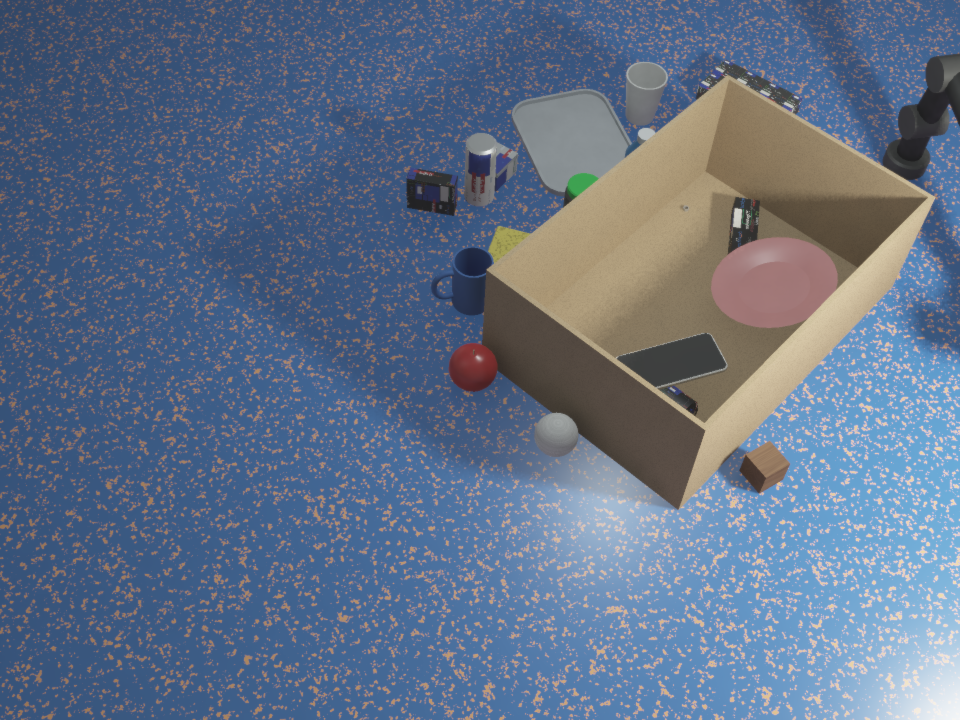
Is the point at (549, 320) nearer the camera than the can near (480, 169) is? yes
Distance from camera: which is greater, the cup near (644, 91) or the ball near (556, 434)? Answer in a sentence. In this photo, of the cup near (644, 91) and the ball near (556, 434), the more distant one is the cup.
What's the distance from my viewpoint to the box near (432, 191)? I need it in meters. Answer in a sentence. From where the picture was taken, the box near (432, 191) is about 2.11 meters away.
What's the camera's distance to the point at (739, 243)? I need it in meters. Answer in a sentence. The image puts the point at (739, 243) at a depth of 2.08 meters.
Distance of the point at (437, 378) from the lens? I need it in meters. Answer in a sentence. The camera's distance to the point at (437, 378) comes out to 1.94 meters.
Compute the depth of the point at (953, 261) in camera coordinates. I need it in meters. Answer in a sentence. The z-distance from the camera to the point at (953, 261) is 2.12 meters.
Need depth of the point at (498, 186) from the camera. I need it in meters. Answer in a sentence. The camera is separated from the point at (498, 186) by 2.18 meters.
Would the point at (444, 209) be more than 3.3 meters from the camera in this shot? no
